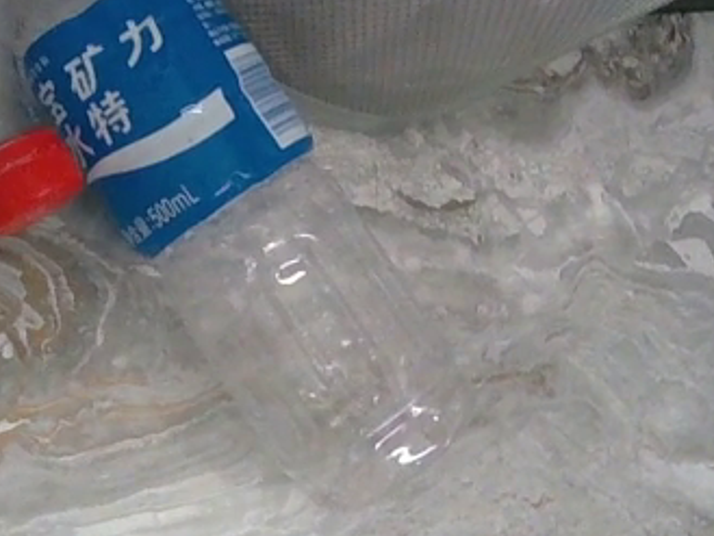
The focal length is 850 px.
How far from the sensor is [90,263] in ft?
0.870

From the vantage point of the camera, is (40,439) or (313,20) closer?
(40,439)

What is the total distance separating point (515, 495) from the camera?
0.334 m

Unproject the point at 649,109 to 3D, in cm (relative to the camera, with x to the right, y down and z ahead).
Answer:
(15.2, -8.2, 44.7)

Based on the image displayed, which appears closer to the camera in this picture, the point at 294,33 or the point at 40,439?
the point at 40,439

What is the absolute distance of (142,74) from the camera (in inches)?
9.01

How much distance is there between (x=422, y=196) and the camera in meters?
0.347

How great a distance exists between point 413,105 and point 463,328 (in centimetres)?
9.0

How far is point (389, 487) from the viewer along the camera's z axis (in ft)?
0.992

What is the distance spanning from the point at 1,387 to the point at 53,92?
0.282 feet

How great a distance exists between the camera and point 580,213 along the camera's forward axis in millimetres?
396

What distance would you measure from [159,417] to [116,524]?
3.4 cm

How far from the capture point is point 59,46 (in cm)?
23.1

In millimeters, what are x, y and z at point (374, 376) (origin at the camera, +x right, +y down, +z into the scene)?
(5, 32, 254)

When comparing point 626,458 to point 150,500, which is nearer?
point 150,500

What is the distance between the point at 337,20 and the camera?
280 mm

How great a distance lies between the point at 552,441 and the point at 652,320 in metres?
0.092
